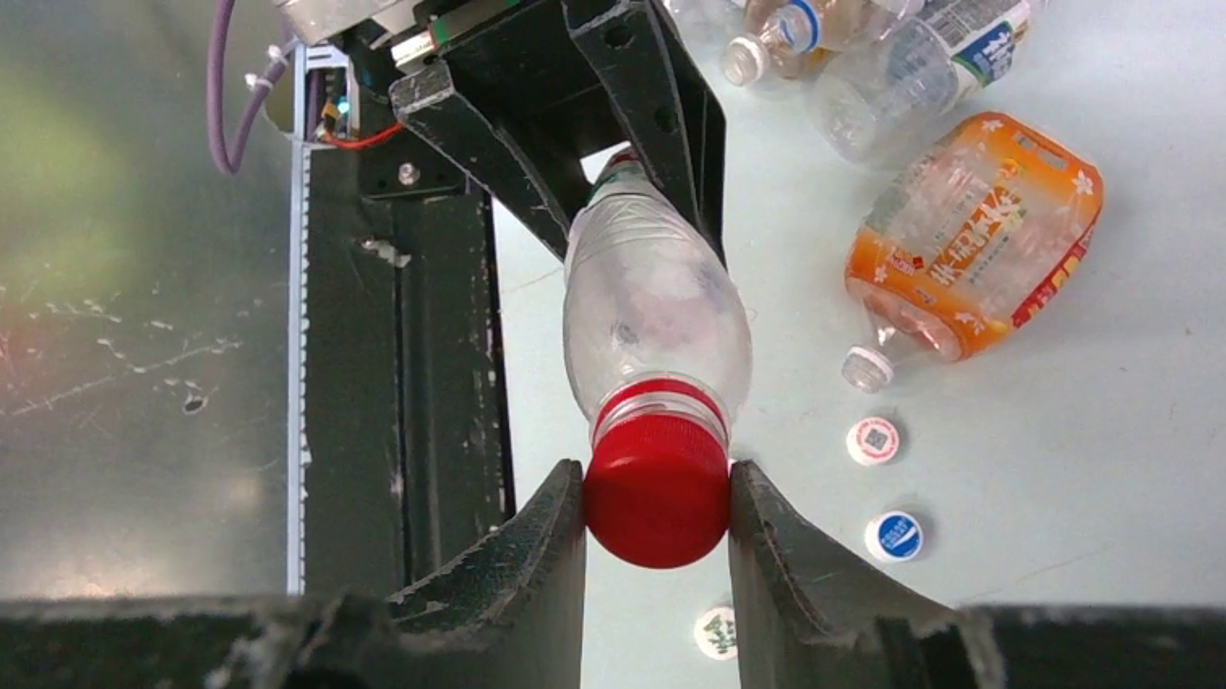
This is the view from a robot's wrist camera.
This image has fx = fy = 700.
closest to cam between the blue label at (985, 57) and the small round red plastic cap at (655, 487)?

small round red plastic cap

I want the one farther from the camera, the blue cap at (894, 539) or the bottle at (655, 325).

blue cap

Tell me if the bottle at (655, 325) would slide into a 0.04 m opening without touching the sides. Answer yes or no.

No.

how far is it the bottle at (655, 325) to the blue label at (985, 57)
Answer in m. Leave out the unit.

0.403

